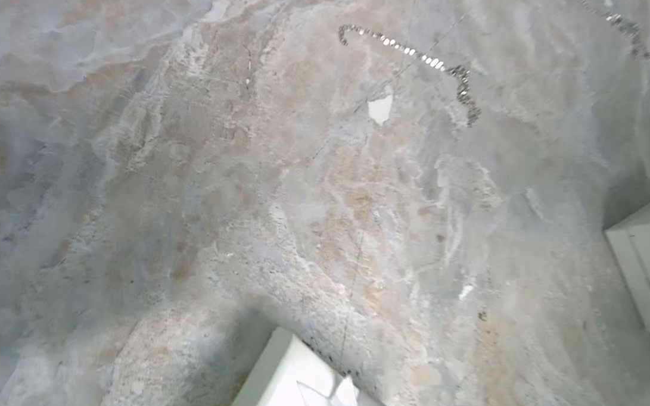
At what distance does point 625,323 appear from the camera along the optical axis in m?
0.280

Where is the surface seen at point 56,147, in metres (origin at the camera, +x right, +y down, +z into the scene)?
(-0.120, -0.023, 0.173)

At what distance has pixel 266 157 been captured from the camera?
207 millimetres

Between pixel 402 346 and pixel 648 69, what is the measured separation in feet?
1.006

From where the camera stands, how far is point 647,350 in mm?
283

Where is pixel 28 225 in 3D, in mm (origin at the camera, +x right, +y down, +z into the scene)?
(-126, 9, 164)

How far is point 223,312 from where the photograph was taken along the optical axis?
7.37 inches

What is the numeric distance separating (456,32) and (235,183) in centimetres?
17.7

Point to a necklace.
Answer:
(426, 59)

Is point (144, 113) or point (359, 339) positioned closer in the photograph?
point (144, 113)

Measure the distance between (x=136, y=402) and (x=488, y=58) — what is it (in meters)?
0.277

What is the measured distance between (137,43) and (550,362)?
288 mm

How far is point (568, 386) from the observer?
0.254 m

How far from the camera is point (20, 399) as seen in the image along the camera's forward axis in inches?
6.08

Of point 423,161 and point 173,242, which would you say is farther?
point 423,161

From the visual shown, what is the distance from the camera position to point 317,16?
0.760ft

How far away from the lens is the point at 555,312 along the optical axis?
0.260 meters

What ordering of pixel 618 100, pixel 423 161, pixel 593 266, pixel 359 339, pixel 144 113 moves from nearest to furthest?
pixel 144 113, pixel 359 339, pixel 423 161, pixel 593 266, pixel 618 100
